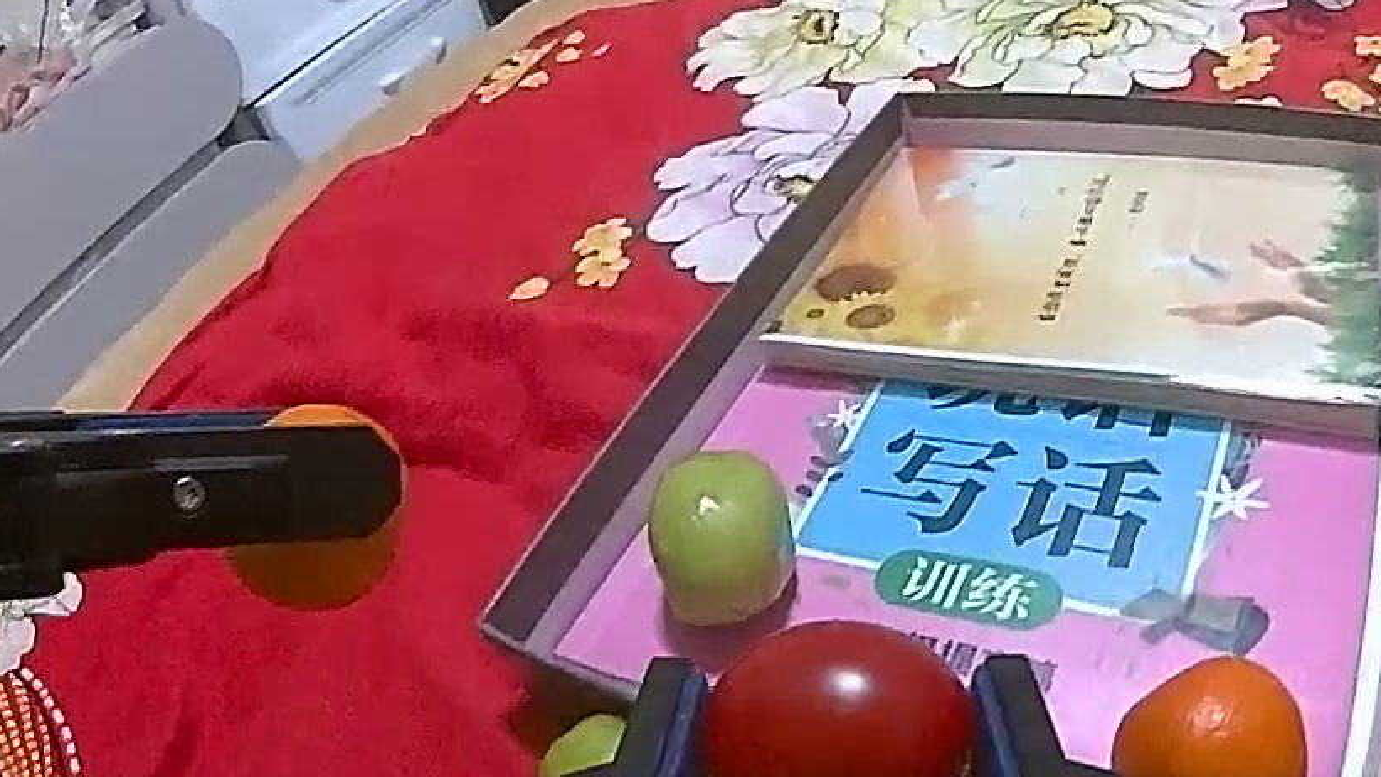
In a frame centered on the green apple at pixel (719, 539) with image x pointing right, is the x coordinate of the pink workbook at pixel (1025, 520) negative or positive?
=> Positive.
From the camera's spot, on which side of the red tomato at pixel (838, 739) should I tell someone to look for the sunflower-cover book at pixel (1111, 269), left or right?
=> Right.
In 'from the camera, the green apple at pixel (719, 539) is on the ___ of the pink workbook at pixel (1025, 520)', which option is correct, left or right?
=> Left.
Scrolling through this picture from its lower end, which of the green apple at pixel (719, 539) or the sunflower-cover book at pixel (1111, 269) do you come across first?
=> The green apple.
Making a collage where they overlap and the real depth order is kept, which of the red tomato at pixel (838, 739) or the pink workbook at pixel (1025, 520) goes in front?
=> The red tomato.
